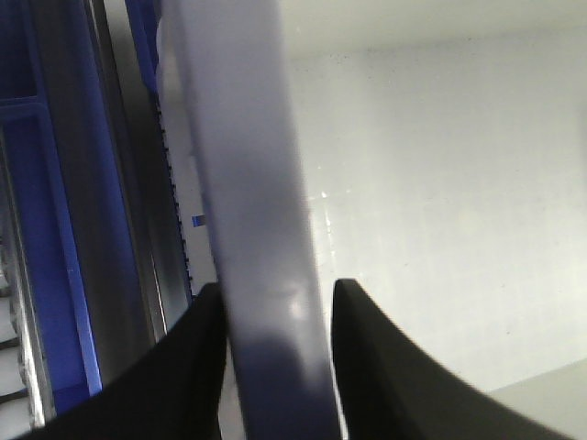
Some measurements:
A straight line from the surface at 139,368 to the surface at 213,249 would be 2.4 cm long.
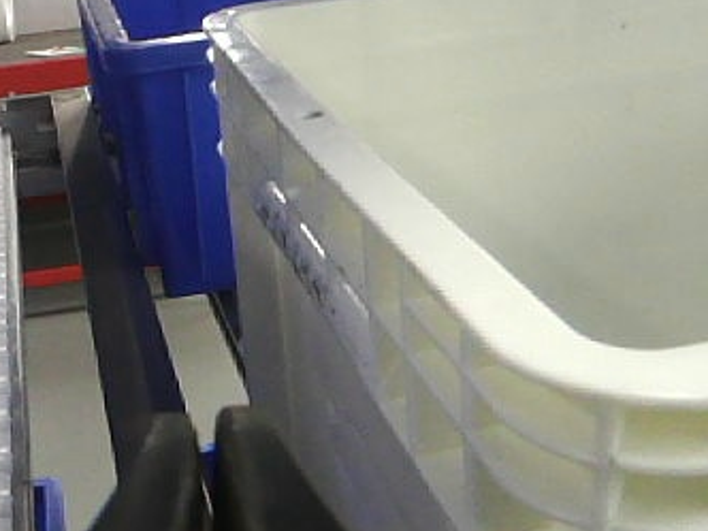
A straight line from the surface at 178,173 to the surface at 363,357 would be 40.5 cm long.
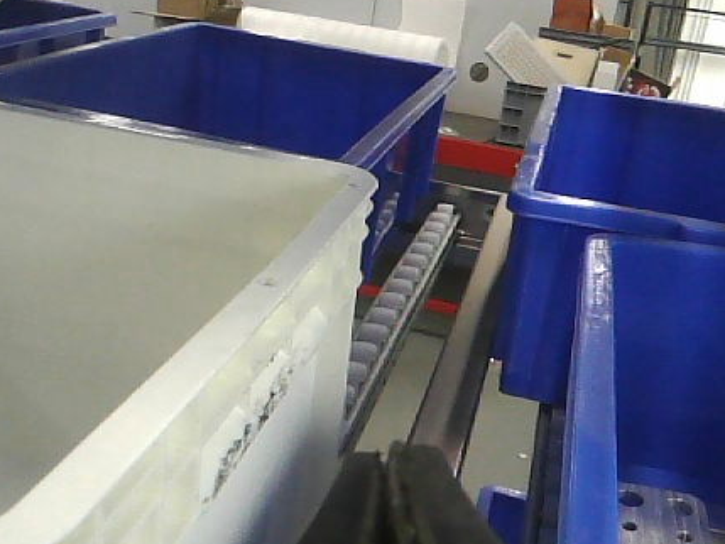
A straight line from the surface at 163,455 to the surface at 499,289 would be 61.9 cm long.
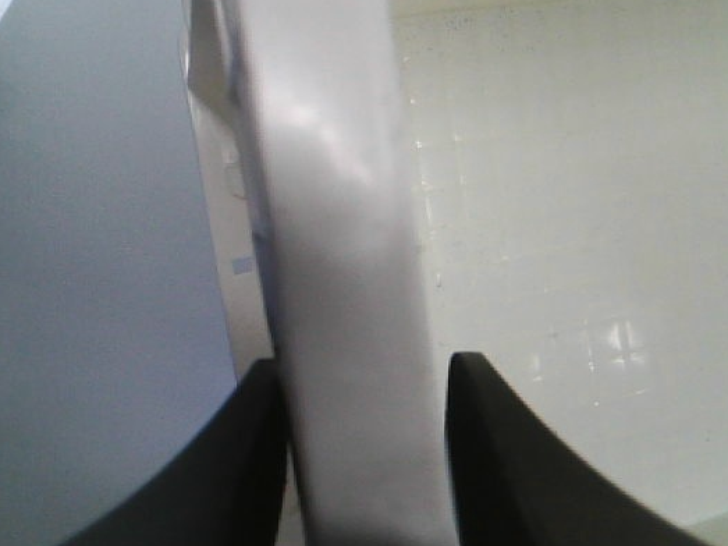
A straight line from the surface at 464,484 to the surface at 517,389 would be 22.2 cm long.
